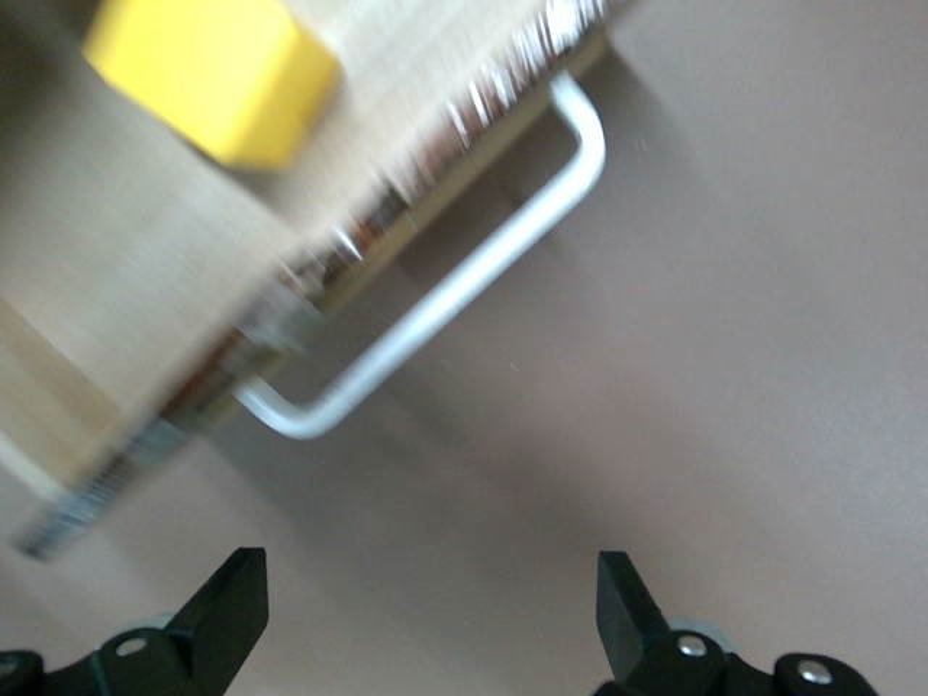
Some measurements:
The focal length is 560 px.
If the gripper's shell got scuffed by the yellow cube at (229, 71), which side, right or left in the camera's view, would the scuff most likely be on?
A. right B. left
B. left
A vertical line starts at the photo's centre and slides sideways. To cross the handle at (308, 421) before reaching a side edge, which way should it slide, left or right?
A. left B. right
A. left
